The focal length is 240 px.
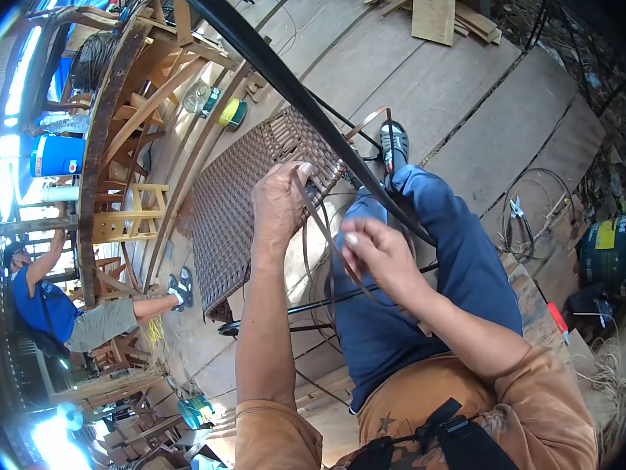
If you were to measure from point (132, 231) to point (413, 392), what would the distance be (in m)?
1.724

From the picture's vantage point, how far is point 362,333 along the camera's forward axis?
46.3 cm

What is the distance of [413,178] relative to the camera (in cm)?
60.6

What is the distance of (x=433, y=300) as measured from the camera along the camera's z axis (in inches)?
9.87

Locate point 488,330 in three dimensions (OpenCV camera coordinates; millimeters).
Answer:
(222, 117, 225)

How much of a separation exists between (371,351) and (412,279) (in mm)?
268

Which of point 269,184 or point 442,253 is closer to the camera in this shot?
point 269,184

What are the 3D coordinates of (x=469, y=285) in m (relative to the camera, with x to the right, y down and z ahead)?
(0.282, 0.089, 0.359)

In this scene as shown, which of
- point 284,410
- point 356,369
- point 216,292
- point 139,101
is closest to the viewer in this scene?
point 284,410

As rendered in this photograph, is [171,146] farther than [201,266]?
Yes

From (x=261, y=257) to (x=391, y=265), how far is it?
15.5 cm

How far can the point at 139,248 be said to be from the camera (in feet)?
6.309

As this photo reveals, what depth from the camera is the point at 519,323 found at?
0.315 m

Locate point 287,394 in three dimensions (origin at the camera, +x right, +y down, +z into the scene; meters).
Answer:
(-0.033, 0.212, 0.269)

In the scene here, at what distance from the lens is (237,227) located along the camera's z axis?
41.6cm

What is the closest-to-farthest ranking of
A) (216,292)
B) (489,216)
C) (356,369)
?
(216,292)
(356,369)
(489,216)

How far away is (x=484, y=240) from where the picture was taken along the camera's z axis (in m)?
0.353

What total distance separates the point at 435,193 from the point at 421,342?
1.106ft

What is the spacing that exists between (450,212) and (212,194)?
51.7 centimetres

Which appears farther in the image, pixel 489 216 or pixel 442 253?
pixel 489 216

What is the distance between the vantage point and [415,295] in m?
0.255

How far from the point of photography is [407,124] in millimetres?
736

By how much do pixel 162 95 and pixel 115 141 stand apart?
0.906 feet
